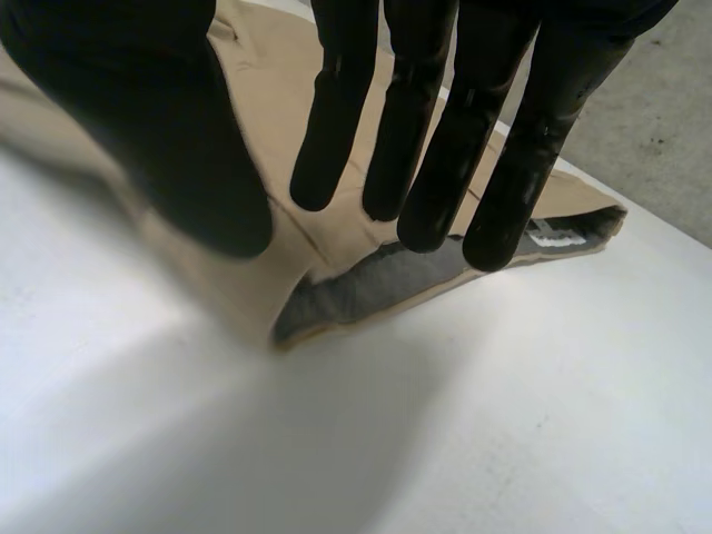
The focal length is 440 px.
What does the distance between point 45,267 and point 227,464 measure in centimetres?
9.1

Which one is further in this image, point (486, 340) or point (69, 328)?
point (486, 340)

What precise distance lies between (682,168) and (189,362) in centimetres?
63.6

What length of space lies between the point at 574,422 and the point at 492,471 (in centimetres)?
5.7

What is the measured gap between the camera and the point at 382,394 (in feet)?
0.521

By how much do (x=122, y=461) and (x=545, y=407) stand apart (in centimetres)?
15.9

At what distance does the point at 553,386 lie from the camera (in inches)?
7.80

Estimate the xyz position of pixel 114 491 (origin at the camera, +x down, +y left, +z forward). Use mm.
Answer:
(55, 58, 105)

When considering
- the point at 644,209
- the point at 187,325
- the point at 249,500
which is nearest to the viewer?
the point at 249,500

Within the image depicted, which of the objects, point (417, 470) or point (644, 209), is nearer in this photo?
point (417, 470)

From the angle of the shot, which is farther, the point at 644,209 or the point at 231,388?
the point at 644,209

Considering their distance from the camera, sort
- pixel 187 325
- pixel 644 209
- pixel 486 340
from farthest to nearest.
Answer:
pixel 644 209, pixel 486 340, pixel 187 325

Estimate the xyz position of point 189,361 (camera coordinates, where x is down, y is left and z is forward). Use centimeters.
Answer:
(3.1, 5.2, 13.9)

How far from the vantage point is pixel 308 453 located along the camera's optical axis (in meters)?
0.131

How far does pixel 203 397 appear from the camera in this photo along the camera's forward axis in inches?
5.18

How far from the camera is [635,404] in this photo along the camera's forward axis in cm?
21.0

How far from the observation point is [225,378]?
13.9 cm

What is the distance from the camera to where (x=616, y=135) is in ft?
1.894

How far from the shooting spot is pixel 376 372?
0.545ft

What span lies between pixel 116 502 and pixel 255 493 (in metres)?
0.033

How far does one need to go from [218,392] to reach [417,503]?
69mm

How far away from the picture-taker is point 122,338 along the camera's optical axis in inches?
5.40

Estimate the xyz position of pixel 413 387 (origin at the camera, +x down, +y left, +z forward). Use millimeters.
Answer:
(48, -23, 167)
